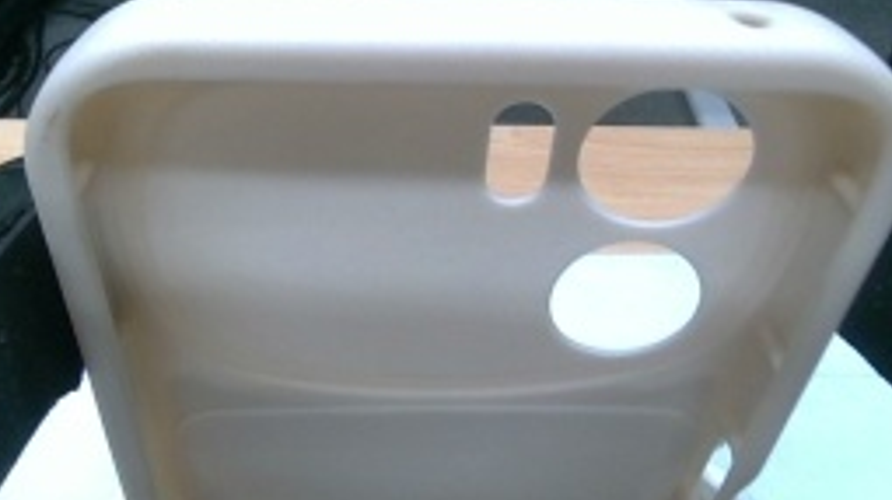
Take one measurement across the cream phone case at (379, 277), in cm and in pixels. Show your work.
Physical size ≈ 7.7 cm
Edge pixels: (61, 277), (862, 277)
Apparent size = 862 − 61 = 801 px
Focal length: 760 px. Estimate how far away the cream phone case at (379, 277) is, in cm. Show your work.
Depth = focal length × physical size / apparent size = 760 × 7.7 / 801 = 7.3 cm
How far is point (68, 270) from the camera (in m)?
0.070
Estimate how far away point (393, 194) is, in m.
0.074
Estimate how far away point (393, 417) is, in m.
0.091
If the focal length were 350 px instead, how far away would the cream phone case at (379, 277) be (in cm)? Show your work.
Depth = focal length × physical size / apparent size = 350 × 7.7 / 801 = 3.4 cm
